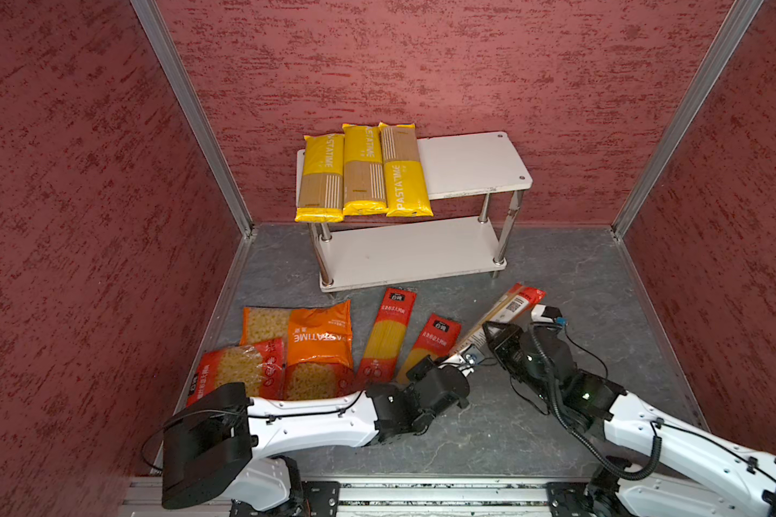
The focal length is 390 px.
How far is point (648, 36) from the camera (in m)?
0.838
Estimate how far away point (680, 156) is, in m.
1.001
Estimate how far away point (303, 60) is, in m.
0.869
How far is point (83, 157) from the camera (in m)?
0.656
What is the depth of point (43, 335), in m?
0.587
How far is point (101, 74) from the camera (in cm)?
69.5
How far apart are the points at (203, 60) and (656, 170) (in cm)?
118.0
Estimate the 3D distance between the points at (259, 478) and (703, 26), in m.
1.188
